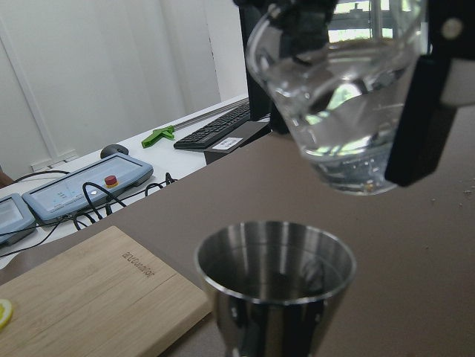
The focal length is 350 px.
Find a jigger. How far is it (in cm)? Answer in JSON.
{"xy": [276, 278], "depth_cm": 12.4}
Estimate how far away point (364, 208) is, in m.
0.496
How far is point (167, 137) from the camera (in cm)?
123.8
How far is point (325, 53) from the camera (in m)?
0.100
